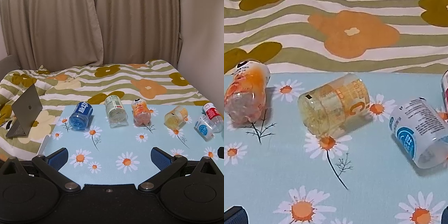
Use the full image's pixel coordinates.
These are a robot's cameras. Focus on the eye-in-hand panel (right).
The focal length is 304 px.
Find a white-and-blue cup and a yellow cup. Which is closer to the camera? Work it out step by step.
White-and-blue cup: at (421, 134), depth ≈ 33.8 cm
Yellow cup: at (334, 105), depth ≈ 37.6 cm
Depths: 33.8 < 37.6
Closer to the camera: white-and-blue cup
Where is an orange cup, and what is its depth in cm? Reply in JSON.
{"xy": [247, 93], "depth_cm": 39.0}
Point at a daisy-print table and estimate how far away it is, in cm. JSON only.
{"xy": [265, 172], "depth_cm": 36.9}
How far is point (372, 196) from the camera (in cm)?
34.7
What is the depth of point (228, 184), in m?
0.357
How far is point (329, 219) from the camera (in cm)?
32.7
